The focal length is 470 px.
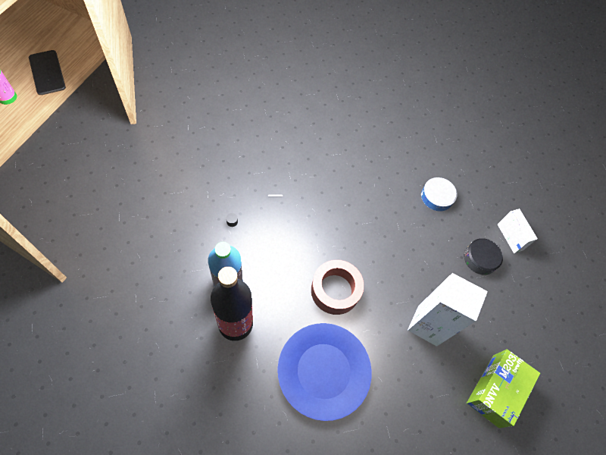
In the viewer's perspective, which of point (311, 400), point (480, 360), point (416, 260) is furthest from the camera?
point (416, 260)

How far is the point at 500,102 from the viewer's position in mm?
1391

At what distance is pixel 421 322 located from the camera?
0.99m

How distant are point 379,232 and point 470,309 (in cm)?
35.0

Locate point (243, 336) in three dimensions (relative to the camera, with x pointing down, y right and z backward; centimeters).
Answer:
(23.2, -12.7, -100.1)

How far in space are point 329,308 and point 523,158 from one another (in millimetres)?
720

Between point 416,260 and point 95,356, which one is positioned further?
point 416,260

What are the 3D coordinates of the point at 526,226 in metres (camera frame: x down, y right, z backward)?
(-0.003, 0.537, -1.125)

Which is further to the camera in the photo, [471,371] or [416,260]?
[416,260]

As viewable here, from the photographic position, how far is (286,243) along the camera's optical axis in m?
1.13

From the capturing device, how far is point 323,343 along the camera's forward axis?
102.5 centimetres

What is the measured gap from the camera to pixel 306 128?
128.8 cm

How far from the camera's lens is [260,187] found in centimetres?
119.2

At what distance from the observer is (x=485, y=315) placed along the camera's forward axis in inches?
42.93

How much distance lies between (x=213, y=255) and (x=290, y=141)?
45.6 centimetres

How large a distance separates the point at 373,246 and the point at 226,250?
0.40 metres

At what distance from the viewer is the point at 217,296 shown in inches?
32.72

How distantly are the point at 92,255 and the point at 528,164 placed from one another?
1.15m

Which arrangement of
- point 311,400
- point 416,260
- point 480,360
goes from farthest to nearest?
point 416,260 > point 480,360 > point 311,400

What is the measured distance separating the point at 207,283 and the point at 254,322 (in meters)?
0.14

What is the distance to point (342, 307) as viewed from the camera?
1020 mm

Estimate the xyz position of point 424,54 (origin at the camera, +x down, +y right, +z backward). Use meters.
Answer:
(-0.537, 0.377, -1.455)
